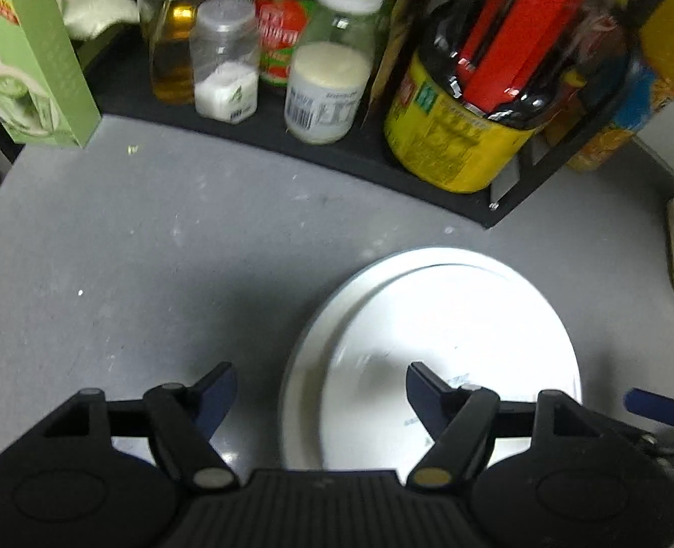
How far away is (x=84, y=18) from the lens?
192mm

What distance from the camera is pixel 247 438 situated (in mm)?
204

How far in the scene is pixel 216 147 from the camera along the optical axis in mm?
265

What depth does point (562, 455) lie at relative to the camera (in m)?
0.06

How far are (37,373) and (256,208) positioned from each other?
19.4cm

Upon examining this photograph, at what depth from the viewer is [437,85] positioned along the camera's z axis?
198 mm

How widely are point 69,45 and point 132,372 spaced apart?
0.756 feet

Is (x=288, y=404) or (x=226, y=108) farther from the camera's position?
(x=226, y=108)

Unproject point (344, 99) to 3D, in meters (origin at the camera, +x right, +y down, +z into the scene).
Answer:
(0.006, -0.116, 0.231)

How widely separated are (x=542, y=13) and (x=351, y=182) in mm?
185

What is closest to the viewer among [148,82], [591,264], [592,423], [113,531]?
[113,531]

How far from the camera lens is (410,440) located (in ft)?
0.66

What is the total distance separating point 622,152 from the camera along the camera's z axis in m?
0.39

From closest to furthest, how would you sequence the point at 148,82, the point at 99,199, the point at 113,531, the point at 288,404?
the point at 113,531 < the point at 288,404 < the point at 99,199 < the point at 148,82

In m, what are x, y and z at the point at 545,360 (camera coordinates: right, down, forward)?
(0.142, 0.058, 0.221)

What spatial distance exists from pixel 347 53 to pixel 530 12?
124 millimetres

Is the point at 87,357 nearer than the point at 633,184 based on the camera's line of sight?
Yes

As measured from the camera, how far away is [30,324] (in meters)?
0.19

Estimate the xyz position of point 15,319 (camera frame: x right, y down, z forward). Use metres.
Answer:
(-0.225, 0.031, 0.189)

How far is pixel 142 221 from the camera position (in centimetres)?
23.4

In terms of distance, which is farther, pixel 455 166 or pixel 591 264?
pixel 591 264

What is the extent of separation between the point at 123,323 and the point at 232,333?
0.07 meters

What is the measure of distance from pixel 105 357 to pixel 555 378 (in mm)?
296
